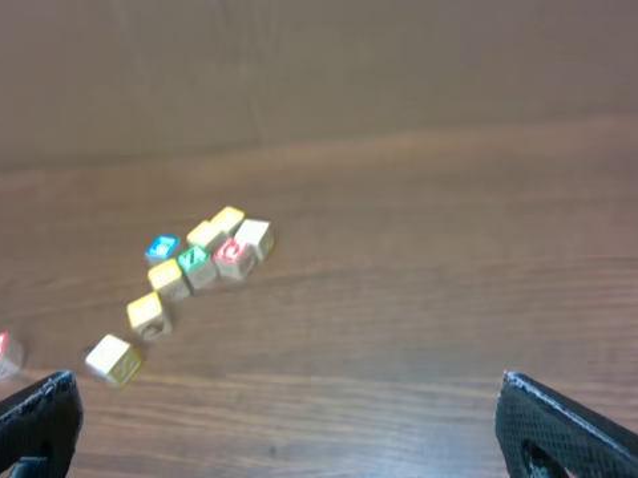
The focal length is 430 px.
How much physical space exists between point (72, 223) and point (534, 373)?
567 mm

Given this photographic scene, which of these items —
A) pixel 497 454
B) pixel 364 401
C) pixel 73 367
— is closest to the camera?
pixel 497 454

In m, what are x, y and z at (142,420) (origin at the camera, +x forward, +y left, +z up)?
(0.350, 0.148, -0.152)

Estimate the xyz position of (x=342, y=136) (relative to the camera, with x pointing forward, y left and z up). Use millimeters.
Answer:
(621, -32, 148)

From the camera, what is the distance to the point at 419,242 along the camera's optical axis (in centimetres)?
45.3

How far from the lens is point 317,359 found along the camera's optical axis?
37.0cm

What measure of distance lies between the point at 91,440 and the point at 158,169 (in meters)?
0.409

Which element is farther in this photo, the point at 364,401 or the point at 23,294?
the point at 23,294

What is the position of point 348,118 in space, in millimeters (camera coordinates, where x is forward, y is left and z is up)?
(602, -40, 167)

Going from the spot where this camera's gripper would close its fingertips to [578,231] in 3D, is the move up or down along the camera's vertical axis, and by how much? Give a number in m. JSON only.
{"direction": "up", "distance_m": 0.042}

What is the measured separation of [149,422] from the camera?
1.138ft

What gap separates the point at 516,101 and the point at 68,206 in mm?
634

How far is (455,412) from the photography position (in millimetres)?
324

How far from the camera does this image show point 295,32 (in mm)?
525

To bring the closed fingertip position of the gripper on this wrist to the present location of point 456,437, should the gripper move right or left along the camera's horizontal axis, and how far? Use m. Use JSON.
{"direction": "right", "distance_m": 0.104}

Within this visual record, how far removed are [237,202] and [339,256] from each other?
171 millimetres

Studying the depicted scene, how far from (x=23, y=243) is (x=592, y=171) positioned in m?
0.707

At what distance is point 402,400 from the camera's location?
1.101 ft

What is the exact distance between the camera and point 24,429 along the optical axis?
71 mm

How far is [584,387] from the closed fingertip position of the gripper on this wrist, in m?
0.314

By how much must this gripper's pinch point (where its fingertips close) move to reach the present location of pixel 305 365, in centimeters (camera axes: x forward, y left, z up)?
(27.3, 0.5, -7.4)

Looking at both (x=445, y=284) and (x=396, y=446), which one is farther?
(x=445, y=284)

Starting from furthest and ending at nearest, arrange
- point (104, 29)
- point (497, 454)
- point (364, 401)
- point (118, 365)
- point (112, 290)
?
1. point (104, 29)
2. point (112, 290)
3. point (118, 365)
4. point (364, 401)
5. point (497, 454)

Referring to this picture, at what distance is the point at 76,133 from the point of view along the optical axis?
65.9 centimetres

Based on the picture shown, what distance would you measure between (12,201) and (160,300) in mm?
416

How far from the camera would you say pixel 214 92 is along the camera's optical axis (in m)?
0.589

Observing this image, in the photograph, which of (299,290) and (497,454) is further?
(299,290)
